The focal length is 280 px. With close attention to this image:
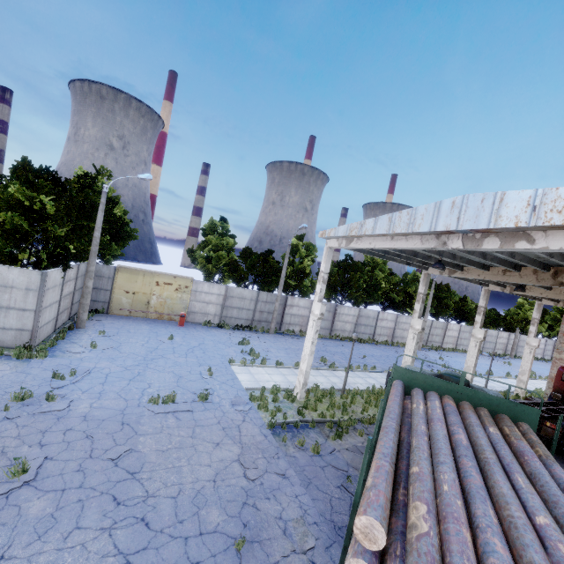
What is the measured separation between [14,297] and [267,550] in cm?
1452

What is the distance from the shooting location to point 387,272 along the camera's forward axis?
35594 millimetres

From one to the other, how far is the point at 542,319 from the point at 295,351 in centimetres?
6770

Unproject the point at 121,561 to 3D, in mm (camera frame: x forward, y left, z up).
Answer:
(5348, 3050, -5306)

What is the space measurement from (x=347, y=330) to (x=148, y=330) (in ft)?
66.6

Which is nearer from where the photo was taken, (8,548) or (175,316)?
(8,548)

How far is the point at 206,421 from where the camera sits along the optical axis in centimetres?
1042

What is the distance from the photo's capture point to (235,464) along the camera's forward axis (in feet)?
27.9

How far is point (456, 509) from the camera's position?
343 cm

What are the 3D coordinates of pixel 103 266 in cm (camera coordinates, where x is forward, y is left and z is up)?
(2138, 1353, 117)

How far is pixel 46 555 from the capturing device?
5199 millimetres

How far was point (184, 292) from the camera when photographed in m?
24.0

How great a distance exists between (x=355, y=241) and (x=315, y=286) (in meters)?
20.2

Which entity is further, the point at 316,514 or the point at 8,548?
the point at 316,514

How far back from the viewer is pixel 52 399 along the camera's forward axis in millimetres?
9711

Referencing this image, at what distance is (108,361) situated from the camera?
13.7 metres

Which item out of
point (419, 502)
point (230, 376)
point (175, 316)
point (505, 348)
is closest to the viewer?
point (419, 502)

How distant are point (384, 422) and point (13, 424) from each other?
1039cm

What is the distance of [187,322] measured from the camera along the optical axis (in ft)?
79.4

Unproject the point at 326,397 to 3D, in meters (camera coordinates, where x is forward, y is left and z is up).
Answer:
(14.72, -2.32, -6.05)

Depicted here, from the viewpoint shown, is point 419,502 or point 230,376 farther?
point 230,376

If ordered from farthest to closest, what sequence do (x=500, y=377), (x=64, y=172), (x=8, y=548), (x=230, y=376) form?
(x=64, y=172) > (x=500, y=377) > (x=230, y=376) > (x=8, y=548)

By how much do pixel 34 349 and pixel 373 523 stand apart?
16.4 metres
